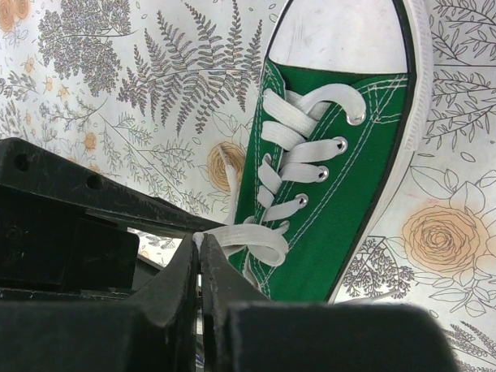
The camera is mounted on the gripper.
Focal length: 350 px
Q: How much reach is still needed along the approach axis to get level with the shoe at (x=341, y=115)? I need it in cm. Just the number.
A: 6.4
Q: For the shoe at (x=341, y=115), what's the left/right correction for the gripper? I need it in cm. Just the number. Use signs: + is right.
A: 7.1
